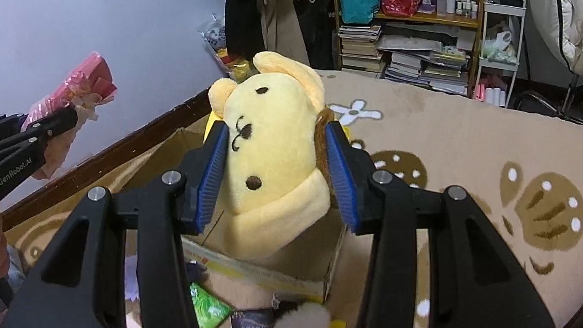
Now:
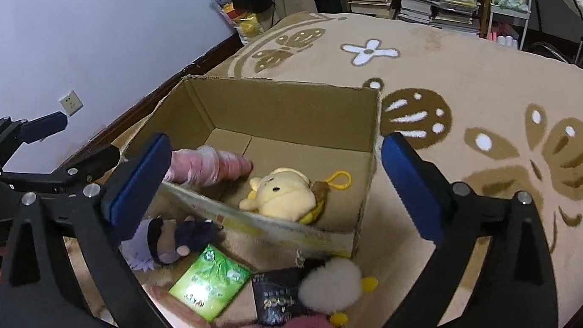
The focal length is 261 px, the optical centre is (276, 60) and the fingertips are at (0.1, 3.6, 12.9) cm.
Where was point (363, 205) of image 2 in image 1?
[333, 259]
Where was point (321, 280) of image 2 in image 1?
[293, 320]
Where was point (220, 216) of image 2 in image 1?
[205, 259]
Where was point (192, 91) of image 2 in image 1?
[185, 144]
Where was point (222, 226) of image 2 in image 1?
[206, 267]
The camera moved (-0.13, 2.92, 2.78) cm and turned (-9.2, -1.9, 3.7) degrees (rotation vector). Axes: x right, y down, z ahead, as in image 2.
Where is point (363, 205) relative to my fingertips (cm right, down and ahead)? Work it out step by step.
In image 1: (333, 259)
Lens distortion: too large to triangulate
Estimated depth: about 15.2 cm
Right of the camera: about 6.0 cm
Down from the camera: about 10.0 cm
Offset = (right, down, depth) - fingertips = (6.0, 10.0, 15.2) - (0.1, 3.6, 12.9) = (5.9, 6.4, 2.3) cm
Between the fingers? no
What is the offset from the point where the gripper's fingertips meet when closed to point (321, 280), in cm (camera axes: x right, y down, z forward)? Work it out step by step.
In image 1: (293, 320)
Lens distortion: too large to triangulate
Estimated depth: about 16.2 cm
Right of the camera: about 3.8 cm
Down from the camera: about 18.9 cm
Offset = (right, down, depth) - fingertips = (3.8, 18.9, 16.2) - (0.1, 3.6, 12.9) = (3.7, 15.3, 3.3) cm
Between the fingers? no
